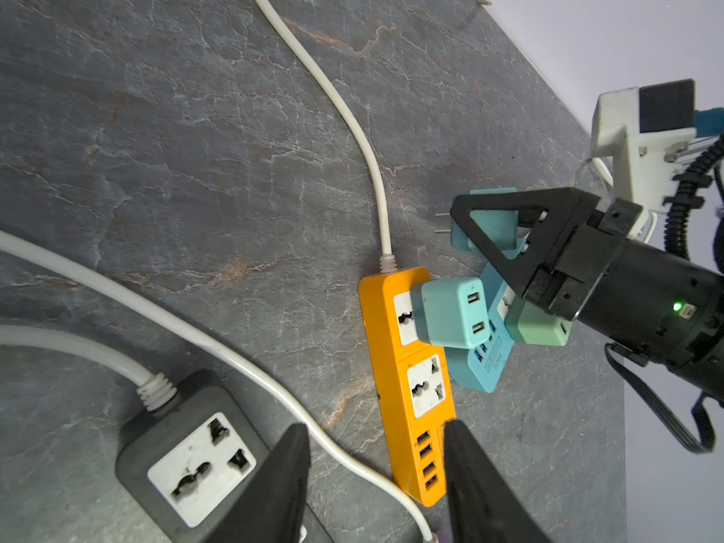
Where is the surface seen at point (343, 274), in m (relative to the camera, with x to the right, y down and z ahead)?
(-0.013, 0.002, 0.228)

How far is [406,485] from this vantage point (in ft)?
0.746

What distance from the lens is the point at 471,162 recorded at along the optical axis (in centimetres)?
32.7

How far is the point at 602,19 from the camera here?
0.382 m

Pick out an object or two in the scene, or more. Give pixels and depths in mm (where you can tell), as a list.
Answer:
- white cable (339, 454)
- green plug (538, 329): 261 mm

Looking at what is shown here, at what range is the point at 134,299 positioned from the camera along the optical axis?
0.505ft

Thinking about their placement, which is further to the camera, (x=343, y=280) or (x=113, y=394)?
(x=343, y=280)

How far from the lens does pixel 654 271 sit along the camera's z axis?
15.8 cm

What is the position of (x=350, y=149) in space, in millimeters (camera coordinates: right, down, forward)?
(-8, -90, 239)

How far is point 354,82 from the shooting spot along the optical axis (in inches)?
9.70

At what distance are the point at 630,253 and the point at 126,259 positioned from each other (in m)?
0.269

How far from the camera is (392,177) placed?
0.861 ft

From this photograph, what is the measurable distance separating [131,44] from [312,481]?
263 millimetres

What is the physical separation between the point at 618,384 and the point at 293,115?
652 millimetres

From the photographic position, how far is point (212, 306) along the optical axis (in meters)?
0.178

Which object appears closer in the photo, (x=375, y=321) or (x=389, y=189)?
(x=375, y=321)

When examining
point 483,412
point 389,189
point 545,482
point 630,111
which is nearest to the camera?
point 630,111

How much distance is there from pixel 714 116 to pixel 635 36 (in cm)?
35.9
